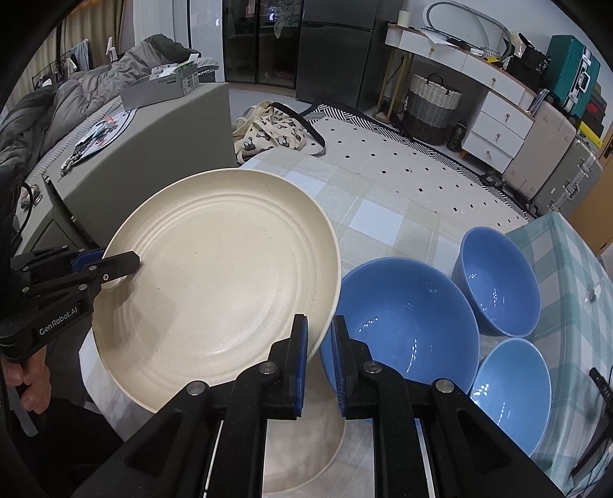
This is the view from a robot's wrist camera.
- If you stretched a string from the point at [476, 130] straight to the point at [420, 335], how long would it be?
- about 149.0 cm
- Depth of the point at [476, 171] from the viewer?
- about 122.8 cm
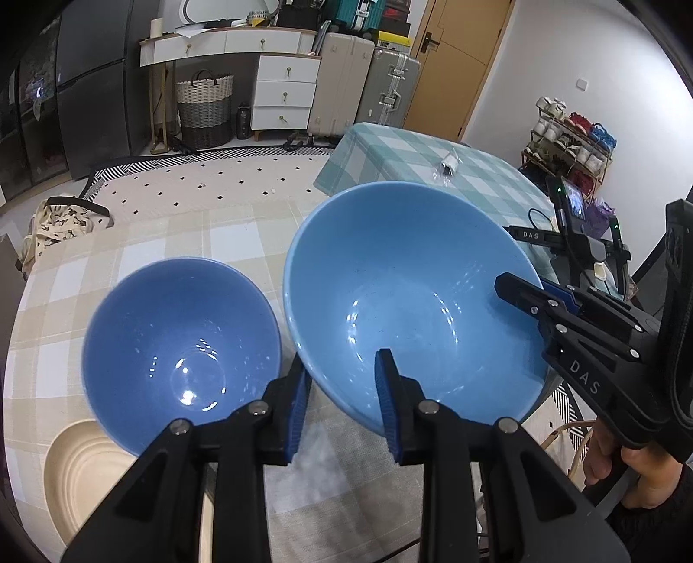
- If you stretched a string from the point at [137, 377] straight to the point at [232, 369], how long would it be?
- about 9.7 cm
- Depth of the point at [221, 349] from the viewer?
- about 22.9 cm
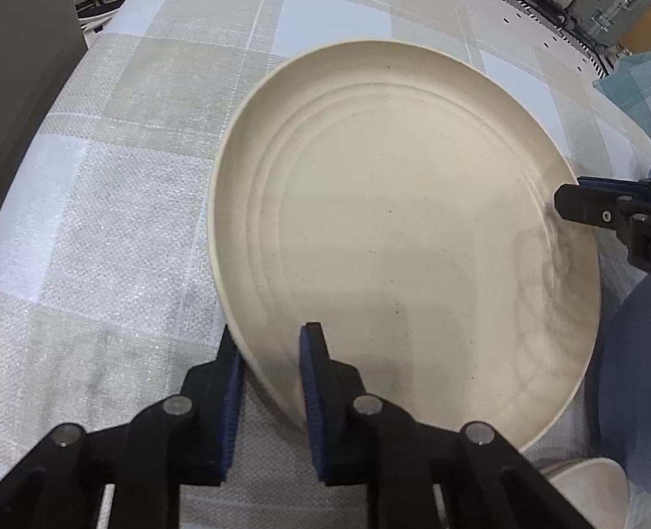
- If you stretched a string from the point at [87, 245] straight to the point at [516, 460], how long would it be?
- about 15.4 cm
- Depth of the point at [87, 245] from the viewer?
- about 12.3 cm
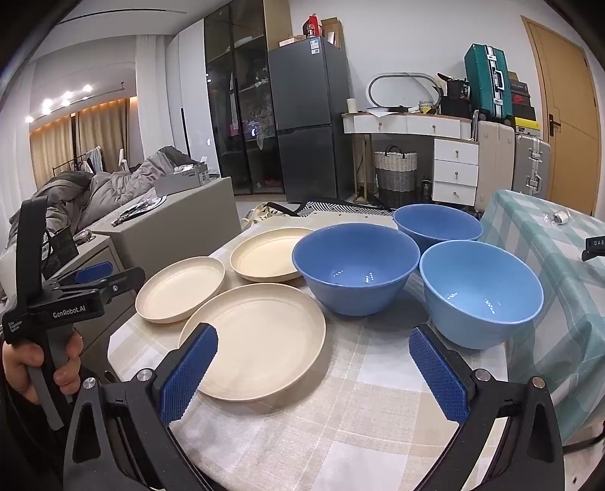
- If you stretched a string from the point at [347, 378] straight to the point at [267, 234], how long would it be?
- about 38.7 cm
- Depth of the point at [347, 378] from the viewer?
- about 23.1 cm
